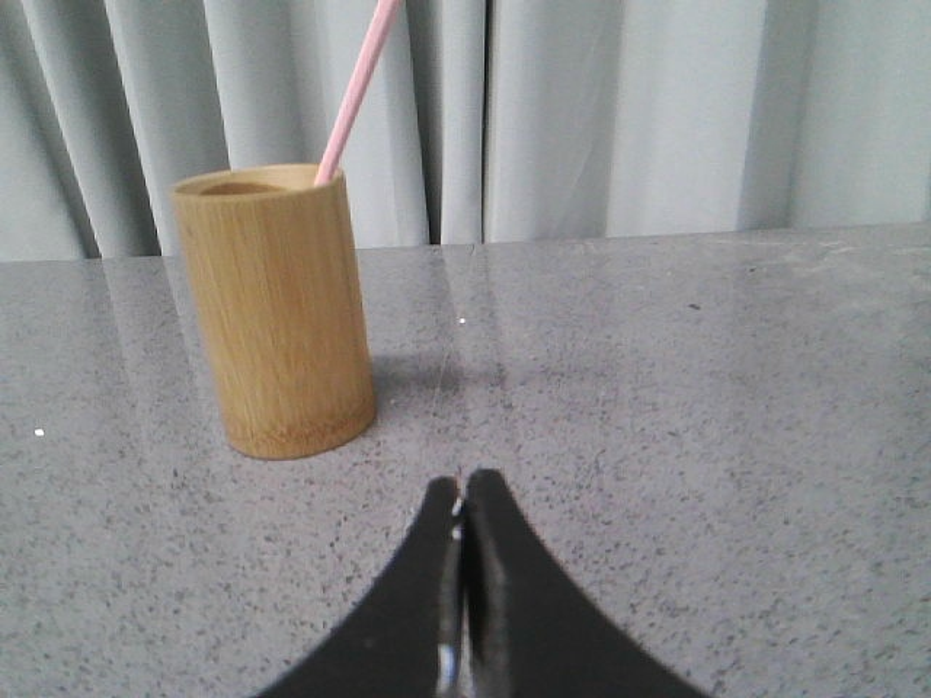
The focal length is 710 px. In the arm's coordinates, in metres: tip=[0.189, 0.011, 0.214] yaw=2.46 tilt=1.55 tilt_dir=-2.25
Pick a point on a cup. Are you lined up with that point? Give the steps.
Cup: at (266, 236)
Where the gripper would land if lowered vertically: below the image
Gap right in the image: about -0.086 m
Gap up in the image: about 0.200 m
Image right, in the arm's axes = (cos(yaw), sin(yaw)) = (cos(2.46), sin(2.46)) = (-0.777, 0.630)
Image up, in the arm's axes = (-sin(yaw), cos(yaw)) = (-0.630, -0.777)
Move = gap right * image right + gap up * image up = -0.086 * (-0.777, 0.630) + 0.200 * (-0.630, -0.777) = (-0.059, -0.210) m
Goal = tip + move = (0.189, 0.011) + (-0.059, -0.210) = (0.130, -0.199) m
Distance to move = sqrt((-0.059)^2 + (-0.210)^2) = 0.218 m
Lined up (within 0.02 m)? 0.218 >= 0.02, so no
